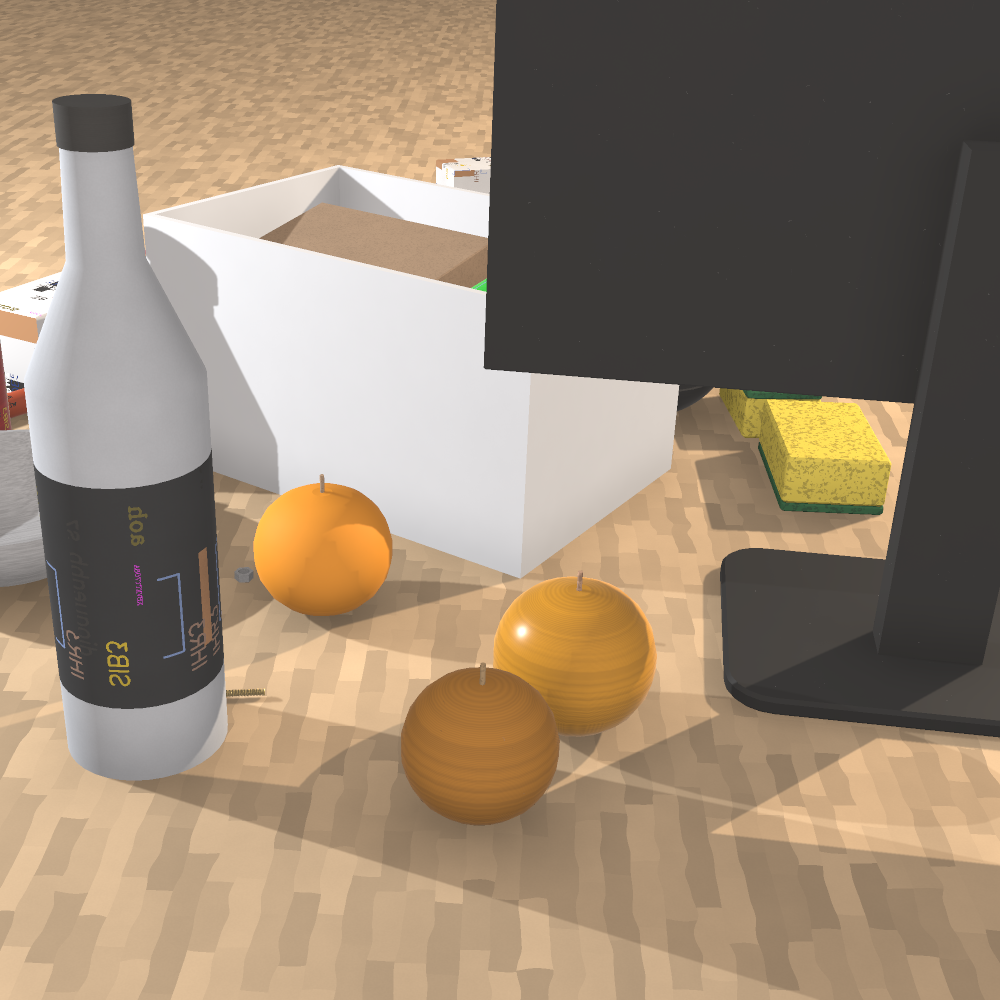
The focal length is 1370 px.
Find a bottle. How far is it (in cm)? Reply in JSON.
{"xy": [124, 477], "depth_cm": 57.0}
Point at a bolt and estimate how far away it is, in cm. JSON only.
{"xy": [245, 692], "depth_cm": 69.7}
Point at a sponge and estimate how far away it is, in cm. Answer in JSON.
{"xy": [823, 457], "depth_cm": 90.5}
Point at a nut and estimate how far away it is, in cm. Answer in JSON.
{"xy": [244, 574], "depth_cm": 80.4}
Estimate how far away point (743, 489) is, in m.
0.948
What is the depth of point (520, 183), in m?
0.683
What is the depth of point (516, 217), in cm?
69.0
